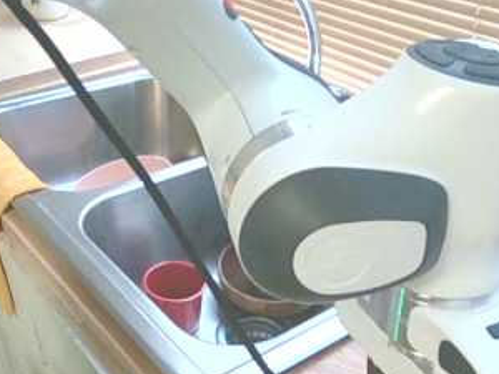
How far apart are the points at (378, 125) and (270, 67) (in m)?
0.11
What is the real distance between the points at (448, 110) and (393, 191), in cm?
4.7
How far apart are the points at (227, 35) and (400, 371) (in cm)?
26.1
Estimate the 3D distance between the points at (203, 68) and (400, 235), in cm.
15.7
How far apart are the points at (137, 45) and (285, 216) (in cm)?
13.9
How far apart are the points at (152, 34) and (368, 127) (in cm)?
13.5
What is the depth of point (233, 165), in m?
0.36
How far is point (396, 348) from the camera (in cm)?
47.0
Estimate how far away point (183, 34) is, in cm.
37.3
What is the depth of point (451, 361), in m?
0.38
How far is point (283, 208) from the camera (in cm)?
32.0
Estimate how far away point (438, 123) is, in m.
0.32
